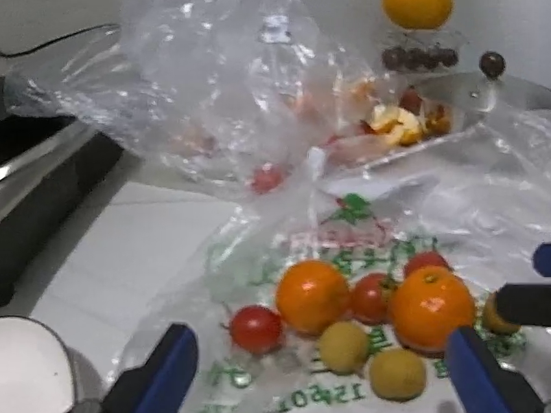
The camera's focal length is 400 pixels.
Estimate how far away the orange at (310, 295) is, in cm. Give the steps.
Physical size ≈ 3.8 cm
Endpoints: (282, 318), (340, 273)
Apparent size = √((340 - 282)² + (318 - 273)²) = 73 px
Distance = focal length · physical size / apparent size = 400 · 3.8 / 73 = 20.8 cm
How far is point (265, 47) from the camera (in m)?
0.335
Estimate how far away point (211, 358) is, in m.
0.198
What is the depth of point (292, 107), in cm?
33.9
